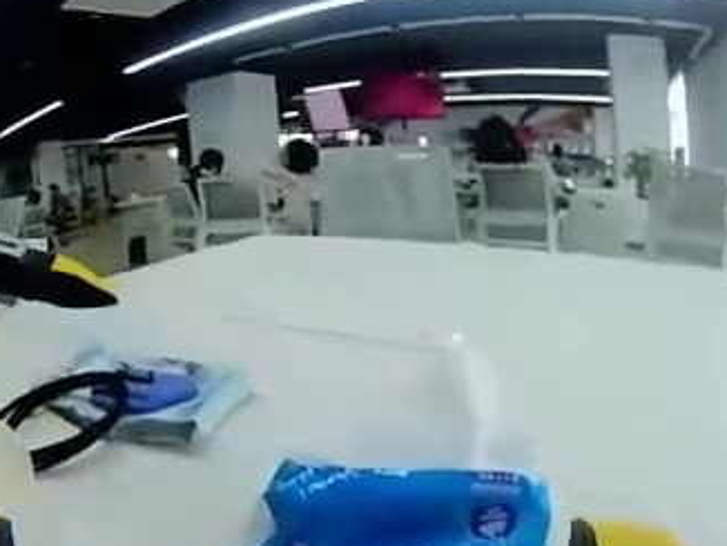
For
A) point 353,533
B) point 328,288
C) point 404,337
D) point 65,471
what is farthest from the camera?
point 328,288

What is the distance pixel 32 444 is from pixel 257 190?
305.5cm

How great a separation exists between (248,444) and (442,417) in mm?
167

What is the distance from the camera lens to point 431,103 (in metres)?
3.43

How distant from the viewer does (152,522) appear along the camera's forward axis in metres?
0.23

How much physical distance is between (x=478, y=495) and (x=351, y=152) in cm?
153.1

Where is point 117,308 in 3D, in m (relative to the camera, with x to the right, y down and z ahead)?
(-0.388, 0.052, 0.677)

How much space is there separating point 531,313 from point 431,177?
43.57 inches

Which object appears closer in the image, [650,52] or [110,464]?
[110,464]

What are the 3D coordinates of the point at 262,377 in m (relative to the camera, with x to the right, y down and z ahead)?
(-0.095, 0.099, 0.432)

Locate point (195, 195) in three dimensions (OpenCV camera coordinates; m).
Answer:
(-1.257, -0.612, 3.410)

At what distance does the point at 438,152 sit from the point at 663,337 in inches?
49.47

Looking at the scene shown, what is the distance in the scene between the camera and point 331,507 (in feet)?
0.61

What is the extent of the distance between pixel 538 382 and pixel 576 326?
17.1 cm

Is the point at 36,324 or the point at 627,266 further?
the point at 627,266

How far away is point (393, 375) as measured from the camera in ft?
1.42

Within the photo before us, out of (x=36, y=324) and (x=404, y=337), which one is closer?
(x=404, y=337)

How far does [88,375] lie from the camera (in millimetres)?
363

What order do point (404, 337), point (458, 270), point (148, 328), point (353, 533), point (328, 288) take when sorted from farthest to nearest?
point (458, 270) > point (328, 288) > point (148, 328) > point (404, 337) > point (353, 533)

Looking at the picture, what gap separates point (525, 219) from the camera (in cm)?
276.3

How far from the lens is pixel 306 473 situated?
199mm

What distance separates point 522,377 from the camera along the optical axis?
0.42m

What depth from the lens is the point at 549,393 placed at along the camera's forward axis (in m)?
0.39
